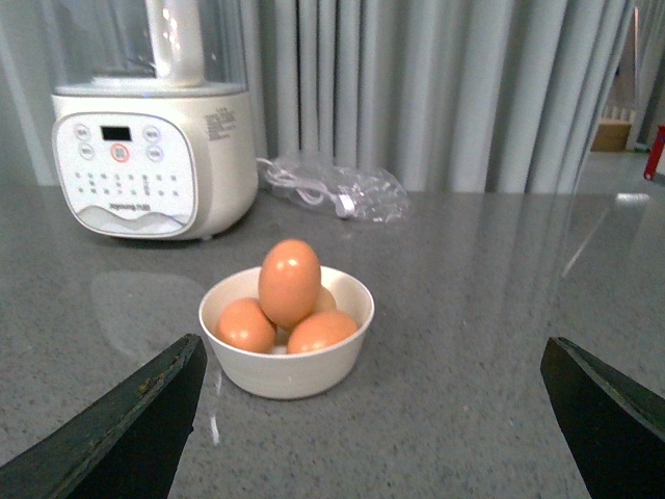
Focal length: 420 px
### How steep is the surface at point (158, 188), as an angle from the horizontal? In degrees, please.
approximately 89°

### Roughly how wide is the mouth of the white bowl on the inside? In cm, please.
approximately 11.2 cm

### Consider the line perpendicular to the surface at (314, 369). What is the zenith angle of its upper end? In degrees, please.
approximately 74°

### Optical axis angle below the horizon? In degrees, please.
approximately 24°

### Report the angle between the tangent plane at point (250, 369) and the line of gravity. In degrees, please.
approximately 16°

